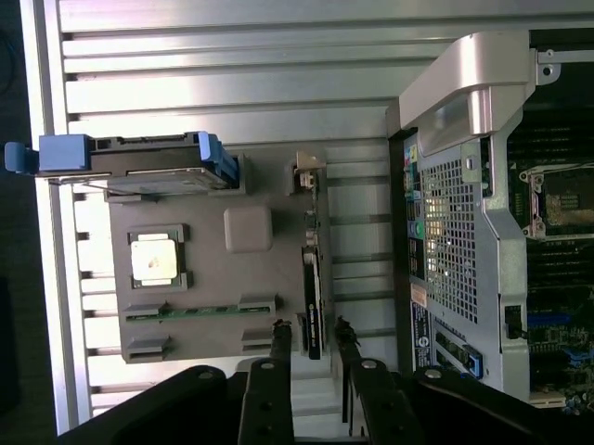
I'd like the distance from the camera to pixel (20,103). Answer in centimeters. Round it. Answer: Depth: 129 cm.
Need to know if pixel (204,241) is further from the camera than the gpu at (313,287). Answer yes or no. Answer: Yes.
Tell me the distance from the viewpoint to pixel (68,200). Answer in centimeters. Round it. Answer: It's 37 cm away.
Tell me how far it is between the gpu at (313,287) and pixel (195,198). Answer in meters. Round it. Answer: My estimate is 0.15 m.
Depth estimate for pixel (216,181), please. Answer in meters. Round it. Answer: It's about 0.27 m away.
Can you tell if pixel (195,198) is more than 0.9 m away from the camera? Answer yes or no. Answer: No.
